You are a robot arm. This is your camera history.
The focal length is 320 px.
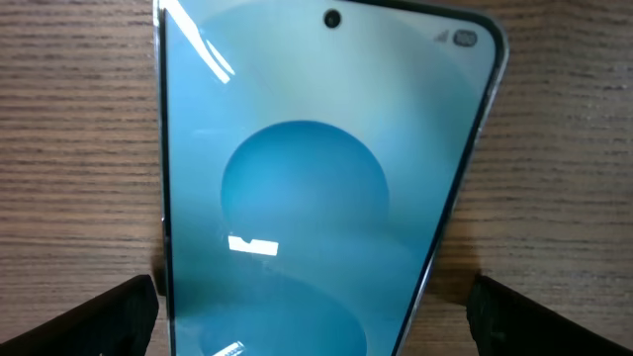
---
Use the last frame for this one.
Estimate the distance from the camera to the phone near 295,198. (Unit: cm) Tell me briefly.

Somewhere near 8.2cm.

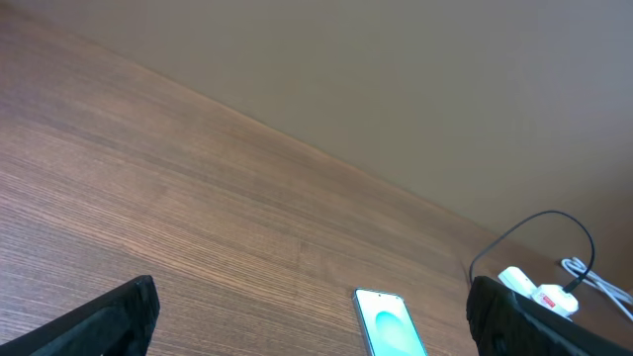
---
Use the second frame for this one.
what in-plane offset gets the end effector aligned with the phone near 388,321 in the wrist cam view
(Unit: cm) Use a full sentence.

Move 7.6cm to the right and 21.4cm down to align with the phone near 388,321.

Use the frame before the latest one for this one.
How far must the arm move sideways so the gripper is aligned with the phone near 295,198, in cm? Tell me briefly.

That's 0.4cm to the left.

